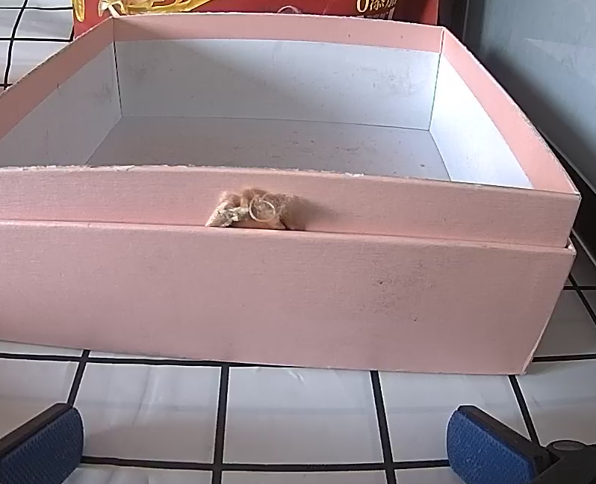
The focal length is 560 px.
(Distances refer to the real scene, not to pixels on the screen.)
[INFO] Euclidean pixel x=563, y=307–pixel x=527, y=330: 0.055m
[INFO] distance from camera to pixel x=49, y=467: 0.105m
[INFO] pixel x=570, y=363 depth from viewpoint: 0.178m
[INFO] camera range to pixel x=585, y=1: 0.199m
